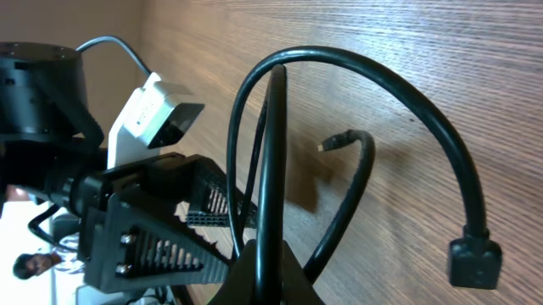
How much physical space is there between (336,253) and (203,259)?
0.11 m

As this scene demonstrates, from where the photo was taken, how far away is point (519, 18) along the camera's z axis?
0.13 metres

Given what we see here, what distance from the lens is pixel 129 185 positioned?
18.9 centimetres

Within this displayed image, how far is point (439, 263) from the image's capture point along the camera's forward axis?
6.41 inches

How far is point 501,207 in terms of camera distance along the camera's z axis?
140mm

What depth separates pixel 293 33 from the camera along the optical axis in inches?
10.18

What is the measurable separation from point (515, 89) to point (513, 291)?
3.97 inches

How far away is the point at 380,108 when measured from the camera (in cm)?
19.1

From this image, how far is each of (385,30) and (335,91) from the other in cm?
5.5

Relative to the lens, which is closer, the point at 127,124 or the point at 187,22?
the point at 127,124

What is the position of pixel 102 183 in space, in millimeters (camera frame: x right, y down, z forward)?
(-104, 20, 170)

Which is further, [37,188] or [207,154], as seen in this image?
[207,154]

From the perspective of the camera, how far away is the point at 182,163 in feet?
0.76

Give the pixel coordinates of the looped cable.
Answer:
(273, 170)

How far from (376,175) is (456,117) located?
6.2cm

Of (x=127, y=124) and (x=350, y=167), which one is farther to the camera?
(x=350, y=167)

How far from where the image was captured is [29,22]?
582 millimetres

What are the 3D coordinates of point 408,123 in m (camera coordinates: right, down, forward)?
(0.090, -0.018, 0.176)
